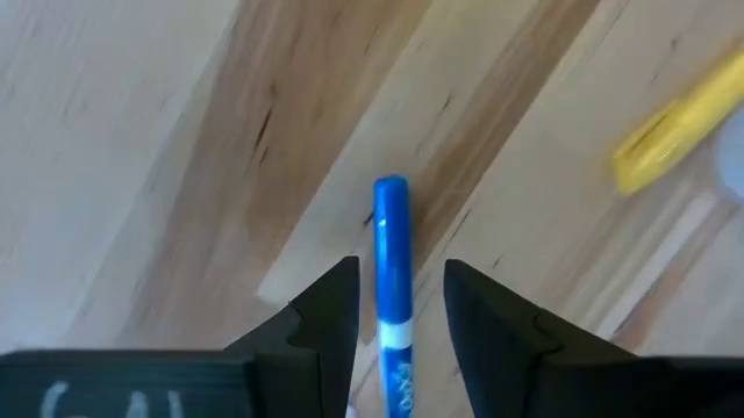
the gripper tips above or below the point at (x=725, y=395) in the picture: Above.
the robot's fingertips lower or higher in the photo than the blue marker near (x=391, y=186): Lower.
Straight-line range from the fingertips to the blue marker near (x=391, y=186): 2.8 centimeters.
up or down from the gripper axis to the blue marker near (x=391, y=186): Up.
